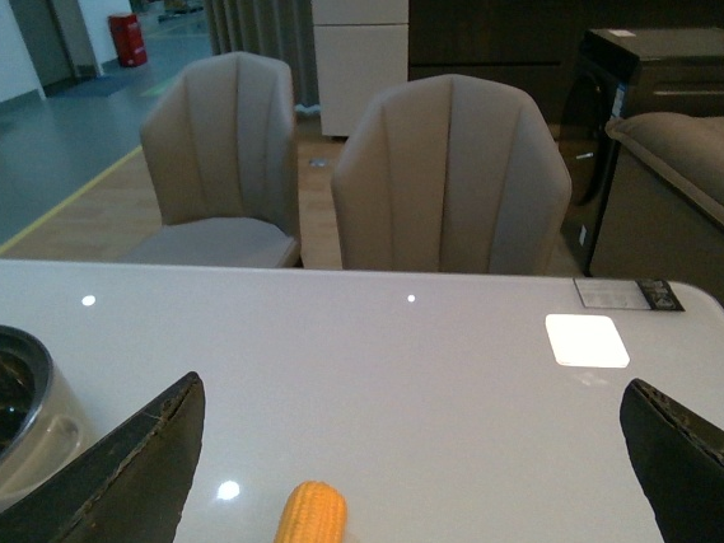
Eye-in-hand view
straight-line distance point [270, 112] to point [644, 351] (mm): 944
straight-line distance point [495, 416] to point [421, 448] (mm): 96
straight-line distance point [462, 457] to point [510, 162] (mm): 641
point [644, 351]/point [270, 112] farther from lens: point [270, 112]
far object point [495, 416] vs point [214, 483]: point [495, 416]
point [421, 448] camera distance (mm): 519
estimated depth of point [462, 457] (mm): 509
